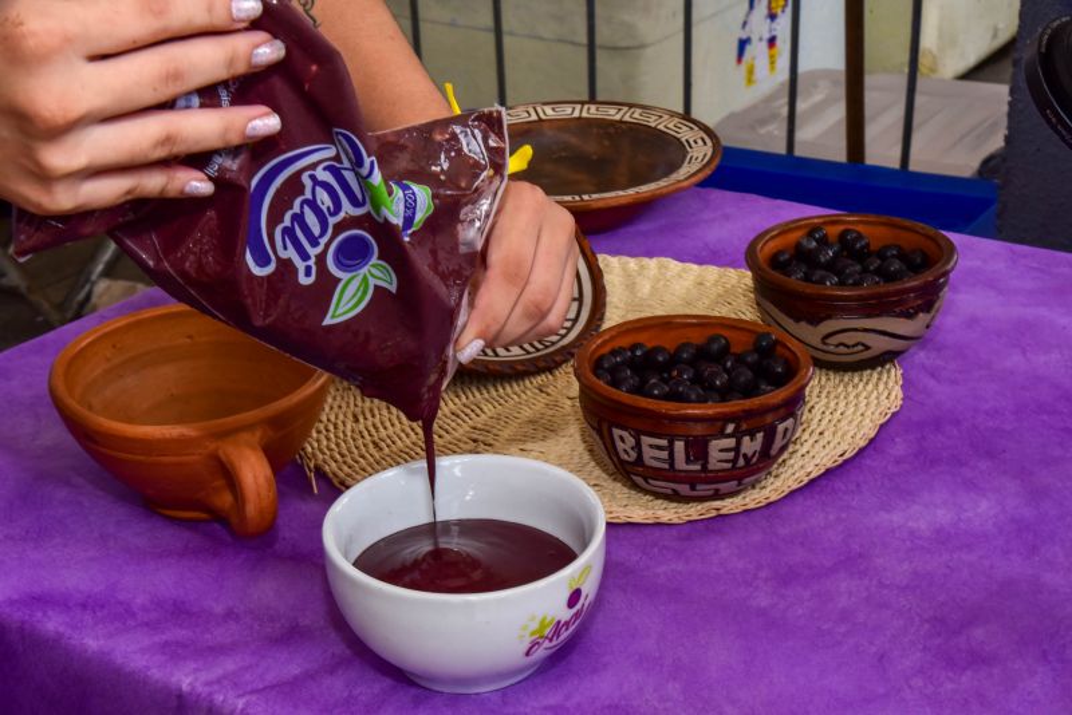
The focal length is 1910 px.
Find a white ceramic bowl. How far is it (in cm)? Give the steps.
Position in the image: (468, 619)
Edges: (331, 587), (602, 554)
Apparent span = sqrt((602 - 331)**2 + (587 - 554)**2) = 273 px
True span ~ 12.7 cm
Depth = focal length * true span / apparent span = 1910 * 12.7 / 273 = 88.9 cm
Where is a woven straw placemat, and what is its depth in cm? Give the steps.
Position in the image: (562, 425)
Edges: (312, 433), (899, 384)
Apparent span = sqrt((899 - 312)**2 + (433 - 384)**2) = 589 px
True span ~ 34.7 cm
Depth = focal length * true span / apparent span = 1910 * 34.7 / 589 = 112.5 cm
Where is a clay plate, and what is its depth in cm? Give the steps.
Position in the image: (611, 155)
Edges: (512, 145), (716, 164)
Apparent span = sqrt((716 - 512)**2 + (164 - 145)**2) = 205 px
True span ~ 16.0 cm
Depth = focal length * true span / apparent span = 1910 * 16.0 / 205 = 149.1 cm
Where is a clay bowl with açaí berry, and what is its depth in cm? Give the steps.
Position in the image: (692, 401)
Edges: (582, 398), (801, 403)
Apparent span = sqrt((801 - 582)**2 + (403 - 398)**2) = 219 px
True span ~ 11.8 cm
Depth = focal length * true span / apparent span = 1910 * 11.8 / 219 = 102.9 cm
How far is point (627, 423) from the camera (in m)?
1.008
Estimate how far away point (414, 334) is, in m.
0.919
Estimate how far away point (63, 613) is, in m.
0.963
